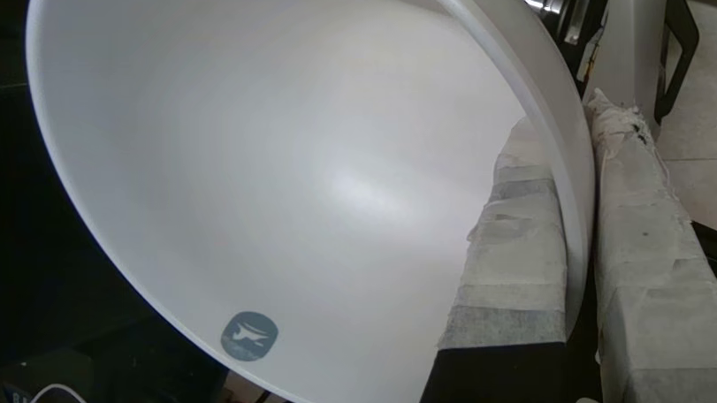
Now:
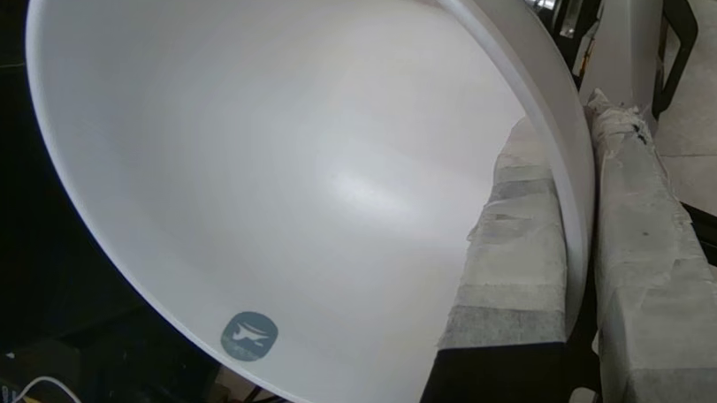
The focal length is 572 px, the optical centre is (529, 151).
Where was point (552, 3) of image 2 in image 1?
[557, 11]
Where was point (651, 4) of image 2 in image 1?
[653, 12]
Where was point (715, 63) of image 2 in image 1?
[715, 69]
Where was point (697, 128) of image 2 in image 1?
[698, 132]
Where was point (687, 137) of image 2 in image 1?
[687, 141]
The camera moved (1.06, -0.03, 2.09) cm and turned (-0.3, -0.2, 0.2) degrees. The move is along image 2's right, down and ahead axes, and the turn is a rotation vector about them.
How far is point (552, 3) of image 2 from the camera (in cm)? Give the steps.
Same point in image 1: (557, 11)
Lens distortion: small
Without the rotation = (557, 11) rotated by (0.3, 0.2, -0.2) degrees = (559, 8)
Parallax in x = 559 - 552 = 7 px, too small to triangulate
Estimated depth ≈ 82.2 cm
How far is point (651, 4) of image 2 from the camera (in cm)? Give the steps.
Same point in image 1: (653, 12)
Lens distortion: small
Without the rotation = (653, 12) rotated by (0.3, 0.2, -0.2) degrees = (655, 8)
Parallax in x = 655 - 651 = 4 px, too small to triangulate
Estimated depth ≈ 75.0 cm
